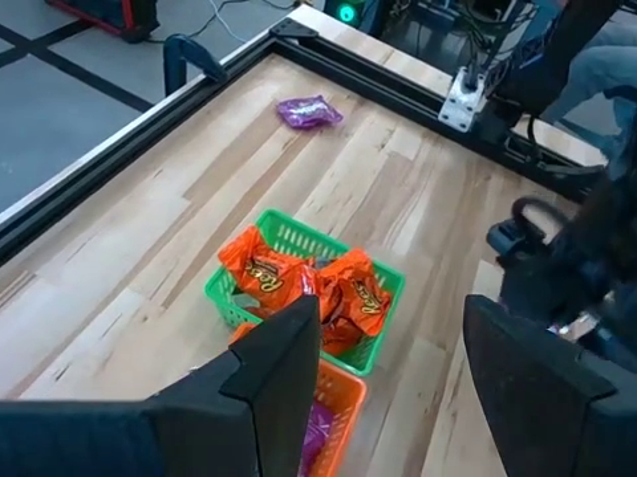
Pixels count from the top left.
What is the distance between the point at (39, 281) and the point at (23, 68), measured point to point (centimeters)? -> Just about 182.8 cm.
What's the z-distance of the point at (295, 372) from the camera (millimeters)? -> I'd say 80 mm.
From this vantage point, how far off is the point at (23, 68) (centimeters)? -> Roughly 180.7 cm from the viewpoint.
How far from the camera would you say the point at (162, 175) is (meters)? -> Its depth is about 0.496 m.
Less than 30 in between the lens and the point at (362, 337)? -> yep
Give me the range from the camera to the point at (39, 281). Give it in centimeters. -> Estimated at 39.7 cm.
